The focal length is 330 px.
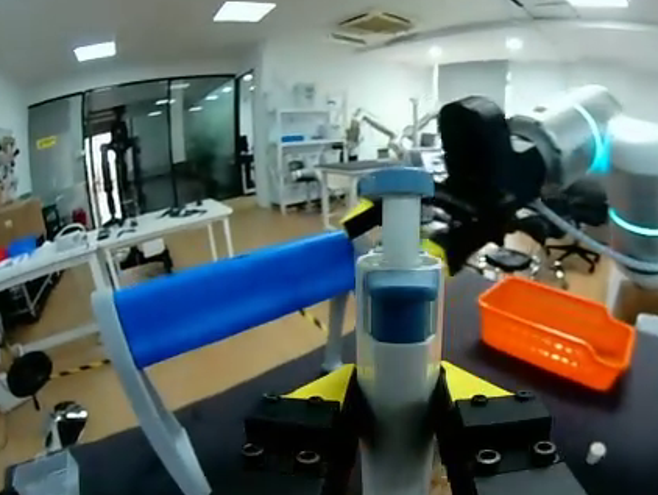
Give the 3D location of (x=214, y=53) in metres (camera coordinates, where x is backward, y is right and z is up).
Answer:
(-4.538, -2.032, 3.085)

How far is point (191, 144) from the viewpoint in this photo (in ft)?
17.172

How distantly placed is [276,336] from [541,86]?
5.226m

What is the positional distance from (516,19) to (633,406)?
13.674 ft

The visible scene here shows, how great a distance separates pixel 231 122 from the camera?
5530 mm

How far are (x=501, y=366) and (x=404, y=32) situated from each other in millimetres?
4667

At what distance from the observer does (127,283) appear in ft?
8.859

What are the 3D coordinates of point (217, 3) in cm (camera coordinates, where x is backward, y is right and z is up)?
(-262.7, -131.3, 246.8)

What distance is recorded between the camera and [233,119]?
5524 mm

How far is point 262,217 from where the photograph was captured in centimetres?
453.9

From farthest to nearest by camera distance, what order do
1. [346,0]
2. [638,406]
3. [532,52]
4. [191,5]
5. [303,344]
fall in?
[532,52] → [346,0] → [191,5] → [303,344] → [638,406]

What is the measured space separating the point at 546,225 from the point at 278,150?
3.594m

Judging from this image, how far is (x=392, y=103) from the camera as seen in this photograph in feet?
18.245

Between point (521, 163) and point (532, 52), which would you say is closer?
point (521, 163)

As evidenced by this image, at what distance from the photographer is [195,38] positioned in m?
3.630

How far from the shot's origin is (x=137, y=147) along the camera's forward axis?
258.4 centimetres

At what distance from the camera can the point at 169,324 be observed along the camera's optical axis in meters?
0.270

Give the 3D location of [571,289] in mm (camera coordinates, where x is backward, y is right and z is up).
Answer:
(-2027, 1832, -341)

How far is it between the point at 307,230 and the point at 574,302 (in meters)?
3.456

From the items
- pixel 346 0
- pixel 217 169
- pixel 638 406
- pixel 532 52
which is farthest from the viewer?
pixel 217 169

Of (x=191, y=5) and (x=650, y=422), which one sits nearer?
(x=650, y=422)

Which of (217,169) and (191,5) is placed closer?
(191,5)

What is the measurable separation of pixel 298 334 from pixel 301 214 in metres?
2.817
